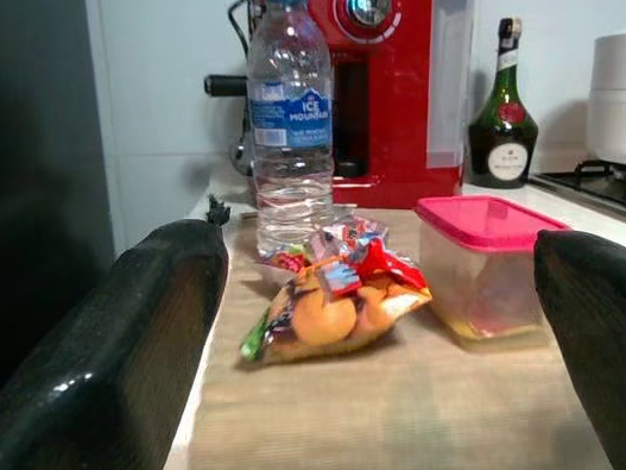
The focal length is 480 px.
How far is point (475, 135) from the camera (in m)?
0.702
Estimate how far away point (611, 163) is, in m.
0.657
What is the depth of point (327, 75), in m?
0.352
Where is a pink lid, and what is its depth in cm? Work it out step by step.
Location: (488, 221)
Endpoints: (429, 223), (563, 223)
Apparent size = 563 − 429 = 134 px
Physical size ≈ 7.4 cm
Distance from the camera = focal length × physical size ÷ apparent size = 480 × 7.4 ÷ 134 = 26.5 cm
